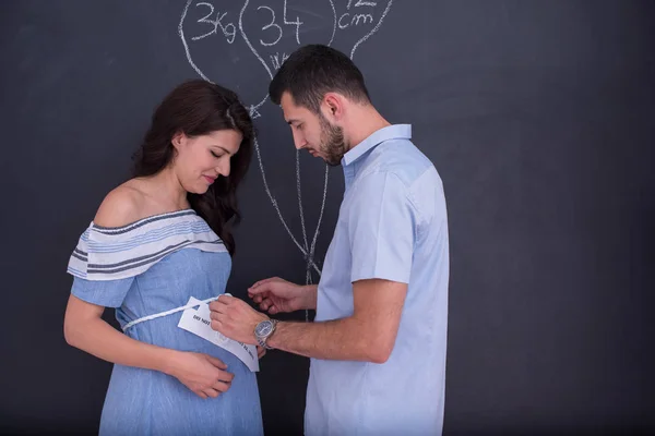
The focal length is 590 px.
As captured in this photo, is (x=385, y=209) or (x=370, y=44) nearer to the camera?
(x=385, y=209)

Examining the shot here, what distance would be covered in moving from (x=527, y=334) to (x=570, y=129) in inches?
23.8

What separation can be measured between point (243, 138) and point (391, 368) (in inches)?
27.4

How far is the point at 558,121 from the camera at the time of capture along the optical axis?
168 centimetres

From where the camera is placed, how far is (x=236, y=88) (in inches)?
69.0

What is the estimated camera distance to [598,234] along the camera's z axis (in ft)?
5.52

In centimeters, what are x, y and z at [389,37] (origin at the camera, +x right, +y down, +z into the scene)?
(18, -52, 170)

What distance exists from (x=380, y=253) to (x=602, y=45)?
106 cm

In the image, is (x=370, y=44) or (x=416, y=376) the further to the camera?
(x=370, y=44)

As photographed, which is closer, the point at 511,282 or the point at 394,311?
the point at 394,311

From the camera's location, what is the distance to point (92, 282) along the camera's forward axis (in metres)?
1.28

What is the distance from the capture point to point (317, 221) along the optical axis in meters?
1.76

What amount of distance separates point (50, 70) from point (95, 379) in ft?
3.16

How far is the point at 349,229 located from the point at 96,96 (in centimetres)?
105

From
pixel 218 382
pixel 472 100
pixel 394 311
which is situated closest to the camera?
pixel 394 311

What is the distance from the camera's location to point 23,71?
1790 mm

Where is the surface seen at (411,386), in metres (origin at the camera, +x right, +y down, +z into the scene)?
(0.17, 0.35, 1.23)

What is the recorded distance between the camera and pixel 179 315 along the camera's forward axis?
138 centimetres

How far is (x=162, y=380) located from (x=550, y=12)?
144 cm

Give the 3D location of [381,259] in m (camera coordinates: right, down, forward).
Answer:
(0.10, 0.08, 1.06)

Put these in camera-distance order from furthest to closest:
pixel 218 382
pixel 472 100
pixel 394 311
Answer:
pixel 472 100
pixel 218 382
pixel 394 311

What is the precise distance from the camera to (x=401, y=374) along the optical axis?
122 cm

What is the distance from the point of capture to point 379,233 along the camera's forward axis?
108 centimetres
